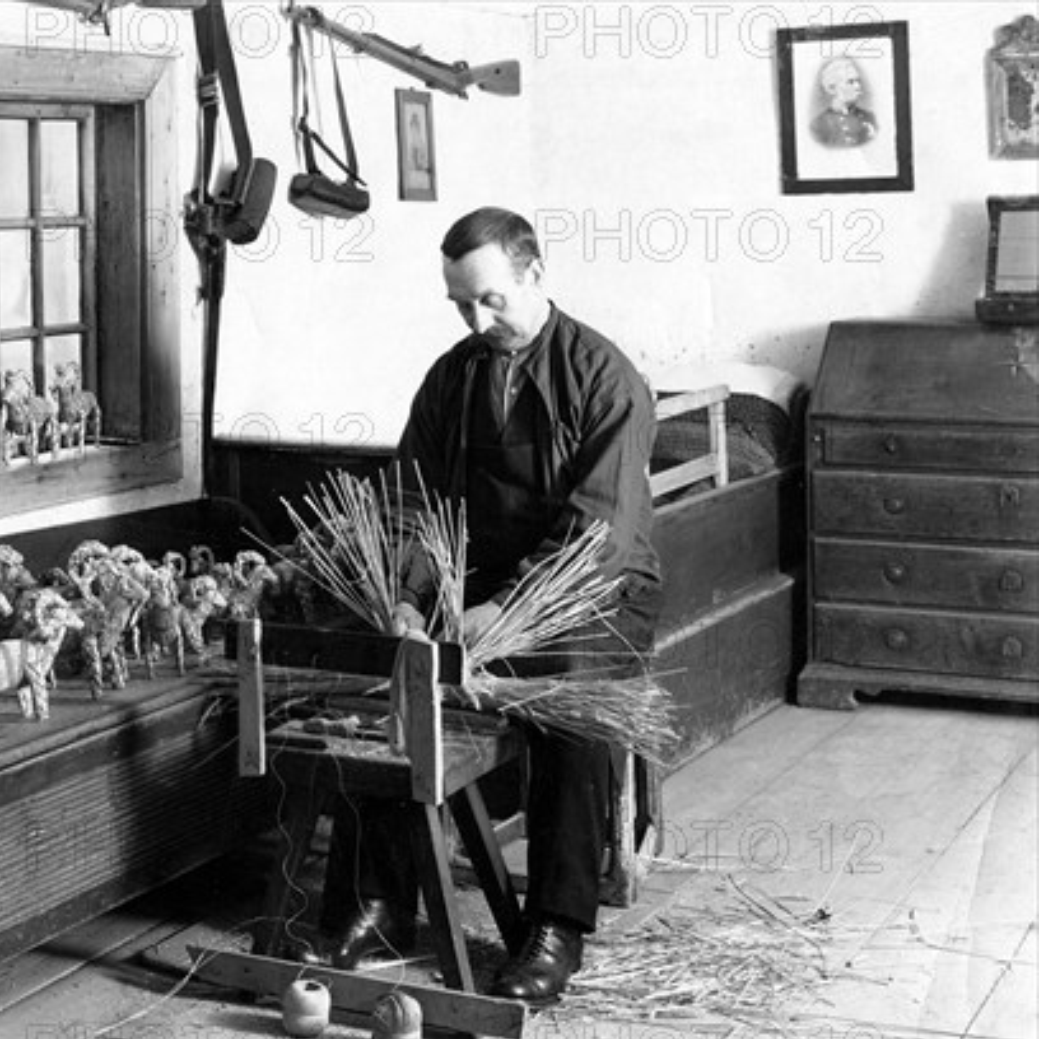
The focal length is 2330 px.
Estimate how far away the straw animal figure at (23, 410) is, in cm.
637.1
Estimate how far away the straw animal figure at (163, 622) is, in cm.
577.3
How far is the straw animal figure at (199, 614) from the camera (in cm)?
591.0
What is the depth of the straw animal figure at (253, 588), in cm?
611.1
